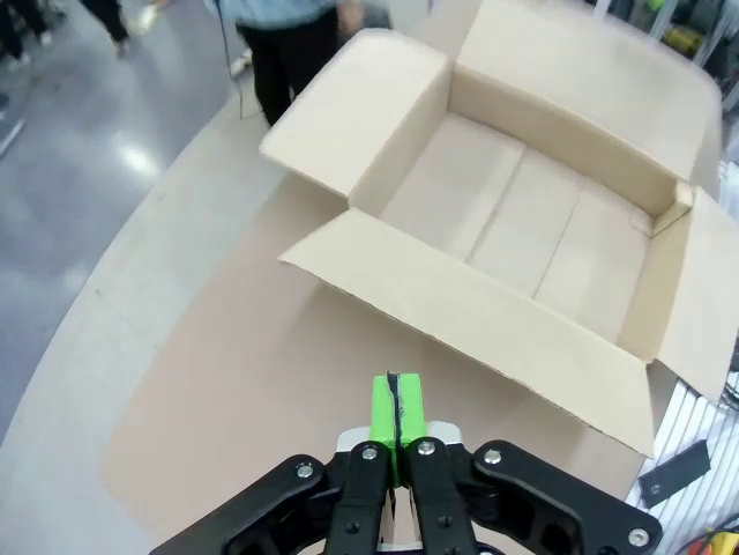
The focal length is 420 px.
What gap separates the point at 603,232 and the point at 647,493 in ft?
1.376

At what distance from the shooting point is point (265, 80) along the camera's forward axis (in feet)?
4.043

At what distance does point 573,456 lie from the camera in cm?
41.5

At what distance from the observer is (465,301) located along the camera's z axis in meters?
0.339

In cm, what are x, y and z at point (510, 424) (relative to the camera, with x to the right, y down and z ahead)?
(16.2, 16.0, 43.4)

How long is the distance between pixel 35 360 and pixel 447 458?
2.067m

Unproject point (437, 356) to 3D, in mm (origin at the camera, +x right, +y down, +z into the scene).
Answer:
(79, 84, 466)

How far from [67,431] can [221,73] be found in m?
1.836

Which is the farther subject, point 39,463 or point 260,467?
point 39,463

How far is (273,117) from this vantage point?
1.432 meters

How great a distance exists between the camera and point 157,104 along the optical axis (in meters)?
1.838

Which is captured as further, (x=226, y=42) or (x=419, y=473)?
(x=226, y=42)

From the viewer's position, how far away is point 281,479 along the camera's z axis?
9.4 cm

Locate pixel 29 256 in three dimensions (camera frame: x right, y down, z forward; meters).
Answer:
(-1.721, -0.137, 1.627)

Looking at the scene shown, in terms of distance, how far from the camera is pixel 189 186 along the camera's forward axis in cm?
164.1

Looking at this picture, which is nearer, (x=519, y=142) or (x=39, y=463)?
(x=519, y=142)

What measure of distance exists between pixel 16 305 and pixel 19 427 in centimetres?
59.9

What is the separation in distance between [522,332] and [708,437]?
0.558 metres

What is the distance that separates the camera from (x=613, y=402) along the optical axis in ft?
0.923

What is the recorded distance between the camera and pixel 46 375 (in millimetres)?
1423

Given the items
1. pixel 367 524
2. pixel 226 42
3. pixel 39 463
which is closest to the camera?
pixel 367 524

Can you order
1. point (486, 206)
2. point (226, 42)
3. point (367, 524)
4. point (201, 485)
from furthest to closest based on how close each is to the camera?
1. point (226, 42)
2. point (486, 206)
3. point (201, 485)
4. point (367, 524)

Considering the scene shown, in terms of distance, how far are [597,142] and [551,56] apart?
4.96 inches
